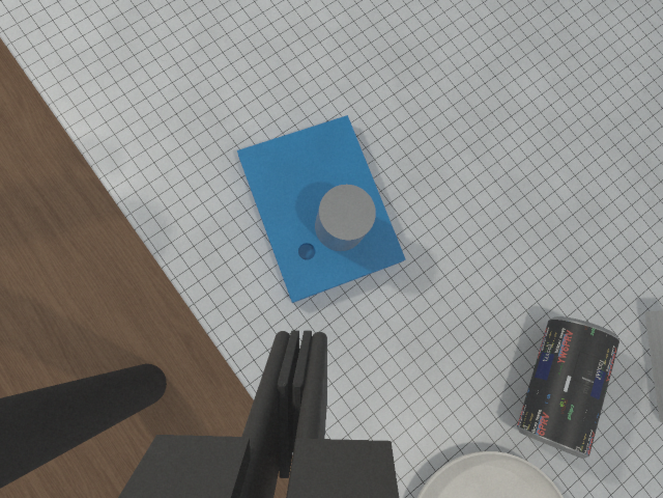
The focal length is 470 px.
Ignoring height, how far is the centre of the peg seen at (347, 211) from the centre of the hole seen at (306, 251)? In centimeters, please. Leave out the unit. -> 4
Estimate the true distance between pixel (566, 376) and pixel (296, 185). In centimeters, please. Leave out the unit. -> 32
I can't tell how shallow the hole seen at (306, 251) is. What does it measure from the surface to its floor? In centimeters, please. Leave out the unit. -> 1
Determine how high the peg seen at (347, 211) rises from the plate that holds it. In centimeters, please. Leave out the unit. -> 6
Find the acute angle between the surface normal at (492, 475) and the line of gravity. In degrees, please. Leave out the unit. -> 0
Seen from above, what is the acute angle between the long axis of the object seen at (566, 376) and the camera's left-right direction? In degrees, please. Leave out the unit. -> 68
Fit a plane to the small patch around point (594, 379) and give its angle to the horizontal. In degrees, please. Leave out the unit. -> 6
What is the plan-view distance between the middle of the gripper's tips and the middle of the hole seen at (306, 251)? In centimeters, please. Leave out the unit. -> 9
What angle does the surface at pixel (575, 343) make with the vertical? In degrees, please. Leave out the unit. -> 54
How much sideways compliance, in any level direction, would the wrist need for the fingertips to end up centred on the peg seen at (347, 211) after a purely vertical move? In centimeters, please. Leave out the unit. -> 13
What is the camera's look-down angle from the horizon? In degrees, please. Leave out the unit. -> 79
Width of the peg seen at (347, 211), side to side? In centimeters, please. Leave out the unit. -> 5
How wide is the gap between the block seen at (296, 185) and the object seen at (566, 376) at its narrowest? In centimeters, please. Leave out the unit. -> 16
